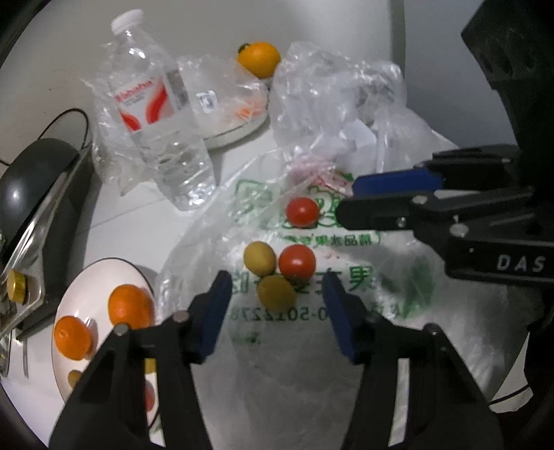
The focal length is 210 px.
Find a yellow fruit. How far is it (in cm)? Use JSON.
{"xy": [260, 58], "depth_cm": 33.6}
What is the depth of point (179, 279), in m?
0.129
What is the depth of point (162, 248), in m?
0.201
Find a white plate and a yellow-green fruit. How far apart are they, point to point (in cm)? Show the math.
White plate: at (106, 269), depth ≈ 15.6 cm
Yellow-green fruit: at (260, 260), depth ≈ 15.2 cm
Gap across the image ≈ 15.5 cm
Depth gap = 15.6 - 15.2 = 0.4 cm
Total distance = √(gap across the image² + depth gap²) = √(15.5² + 0.4²) = 15.5 cm
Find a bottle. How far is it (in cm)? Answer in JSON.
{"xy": [145, 80], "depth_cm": 11.7}
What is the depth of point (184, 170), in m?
0.195
